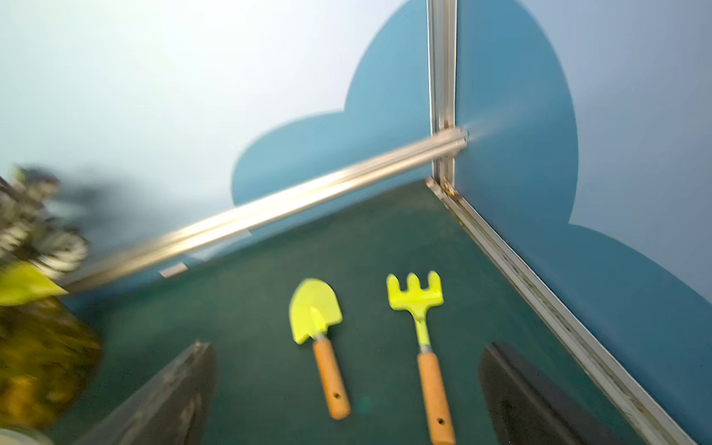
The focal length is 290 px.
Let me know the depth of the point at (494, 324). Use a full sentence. From where the picture was taken, the point at (494, 324) is about 389 mm away.
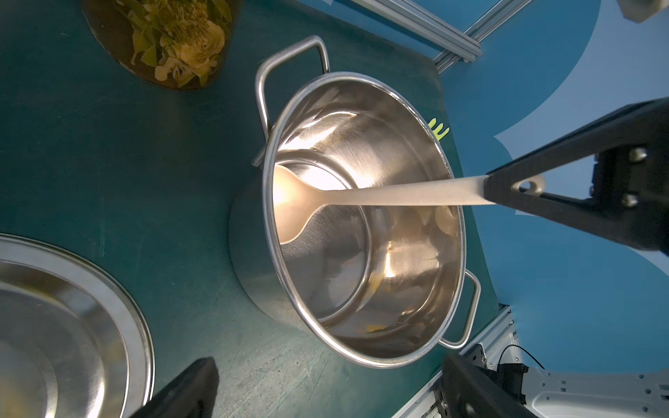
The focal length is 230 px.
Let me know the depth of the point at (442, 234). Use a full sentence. From where the picture was taken, the point at (442, 234) is about 321 mm away.
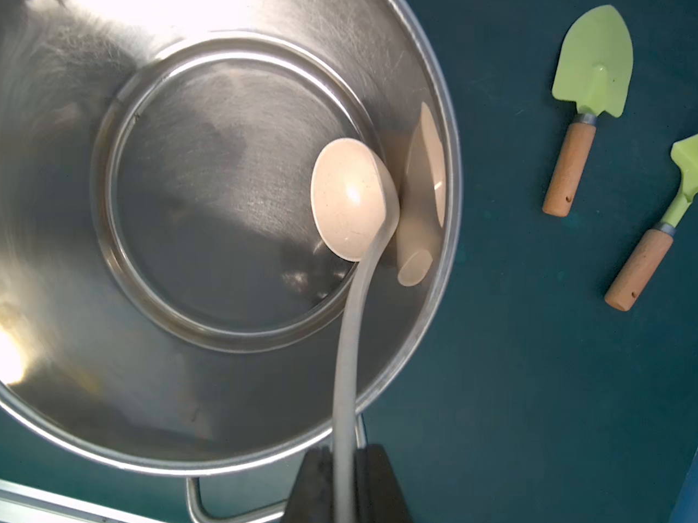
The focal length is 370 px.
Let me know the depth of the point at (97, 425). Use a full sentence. From where the picture was taken, the point at (97, 425) is about 184 mm away.
